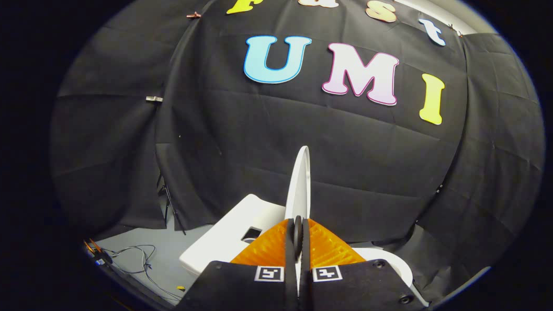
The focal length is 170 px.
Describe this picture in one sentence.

A fisheye view shows a gripper with orange fingers and black-and-white markers holding a thin white object upright, in front of a black cloth backdrop with colourful letters on it.

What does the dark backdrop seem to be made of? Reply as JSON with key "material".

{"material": "fabric"}

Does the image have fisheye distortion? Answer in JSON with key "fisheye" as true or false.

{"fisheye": true}

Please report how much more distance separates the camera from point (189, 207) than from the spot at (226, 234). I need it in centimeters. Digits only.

69.5

